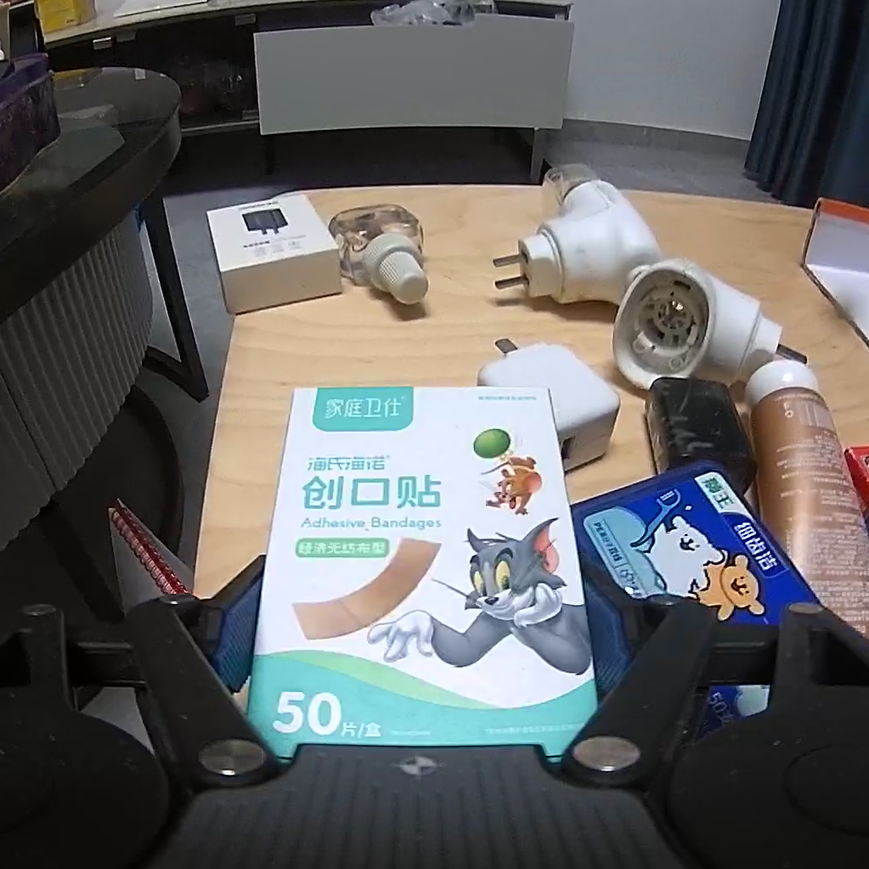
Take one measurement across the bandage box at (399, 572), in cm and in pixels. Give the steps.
Actual size ≈ 6.5 cm
Edge pixels: (265, 572), (578, 572)
Size in the image = 578 - 265 = 313 px
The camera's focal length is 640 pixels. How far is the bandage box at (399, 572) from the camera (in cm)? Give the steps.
Depth = focal length · actual size / size in the image = 640 · 6.5 / 313 = 13.3 cm
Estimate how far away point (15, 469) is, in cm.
33.8
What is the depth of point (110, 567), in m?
0.503
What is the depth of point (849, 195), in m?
1.225
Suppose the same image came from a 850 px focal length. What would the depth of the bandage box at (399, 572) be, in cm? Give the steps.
Depth = focal length · actual size / size in the image = 850 · 6.5 / 313 = 17.7 cm
